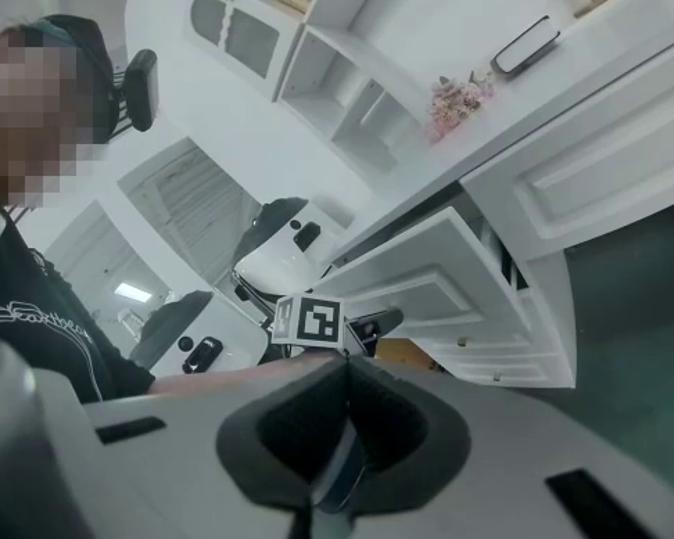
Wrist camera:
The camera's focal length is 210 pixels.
[request] What is the Euclidean distance between the spot at column 384, row 71 and the drawer located at column 454, row 277? Tell me briefly.
[reply] About 59.2 cm.
[request] What distance is there between the spot at column 244, row 218 and the spot at column 458, row 198? Tell me briefly.
[reply] Straight line: 503.5 cm.
[request] Is the distance from the camera to the drawer located at column 454, row 277 smaller than the distance from the camera to the spot at column 244, row 218?
[reply] yes
[request] 30 cm: is the spot at column 384, row 71 farther than that from the camera?
[reply] yes
[request] Of the two, the spot at column 210, row 222 and the spot at column 182, row 96, which one is farther back? Tell me briefly.
[reply] The farther one is the spot at column 210, row 222.
